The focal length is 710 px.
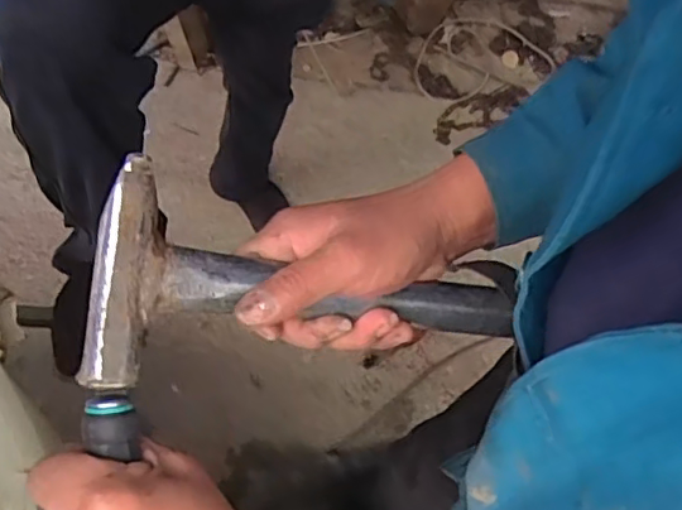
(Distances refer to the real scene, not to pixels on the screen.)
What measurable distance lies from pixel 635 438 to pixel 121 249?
0.257 metres

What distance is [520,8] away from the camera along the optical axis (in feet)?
6.448

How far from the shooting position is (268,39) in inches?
41.93

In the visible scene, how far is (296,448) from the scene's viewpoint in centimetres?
144.5

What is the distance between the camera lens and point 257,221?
5.413 ft

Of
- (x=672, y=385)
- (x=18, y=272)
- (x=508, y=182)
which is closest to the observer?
(x=672, y=385)

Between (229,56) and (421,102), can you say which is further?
(421,102)

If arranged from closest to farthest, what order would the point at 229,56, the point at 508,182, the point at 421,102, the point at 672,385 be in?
the point at 672,385, the point at 508,182, the point at 229,56, the point at 421,102

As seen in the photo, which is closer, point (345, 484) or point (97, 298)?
point (97, 298)

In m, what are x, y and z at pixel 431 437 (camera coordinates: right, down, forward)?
(0.113, 0.228, 0.894)

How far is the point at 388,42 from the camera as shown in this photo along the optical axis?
1942 mm

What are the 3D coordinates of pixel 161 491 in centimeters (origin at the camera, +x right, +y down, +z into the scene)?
(-8.9, 11.7, 35.2)

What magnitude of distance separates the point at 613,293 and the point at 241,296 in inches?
7.66

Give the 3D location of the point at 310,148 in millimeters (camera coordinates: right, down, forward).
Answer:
(-76, -261, 1749)

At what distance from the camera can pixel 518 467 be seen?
313mm

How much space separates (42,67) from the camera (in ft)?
2.163

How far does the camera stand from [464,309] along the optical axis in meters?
0.451

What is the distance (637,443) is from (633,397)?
0.017m

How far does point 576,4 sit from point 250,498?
5.194 ft

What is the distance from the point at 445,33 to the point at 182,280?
65.73 inches

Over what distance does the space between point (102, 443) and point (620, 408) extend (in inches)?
9.75

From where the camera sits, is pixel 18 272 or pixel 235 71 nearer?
pixel 235 71

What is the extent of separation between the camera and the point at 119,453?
364 millimetres
